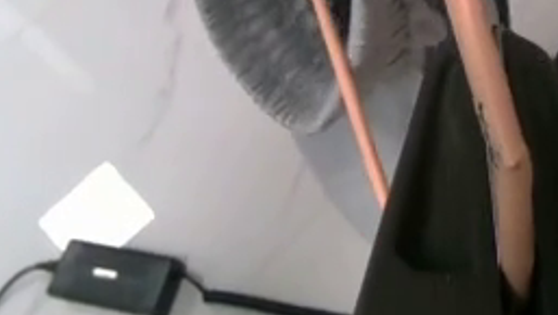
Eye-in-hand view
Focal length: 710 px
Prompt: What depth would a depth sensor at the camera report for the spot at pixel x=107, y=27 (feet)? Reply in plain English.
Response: It's roughly 5.1 feet from the lens.

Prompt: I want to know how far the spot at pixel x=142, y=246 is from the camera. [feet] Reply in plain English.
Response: 4.3 feet or so.

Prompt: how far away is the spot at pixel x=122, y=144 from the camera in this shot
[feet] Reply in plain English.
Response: Maybe 4.7 feet.

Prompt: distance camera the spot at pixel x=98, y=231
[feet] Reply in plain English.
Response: 4.4 feet from the camera.

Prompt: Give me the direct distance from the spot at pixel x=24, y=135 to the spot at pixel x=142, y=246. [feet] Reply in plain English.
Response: About 1.2 feet.

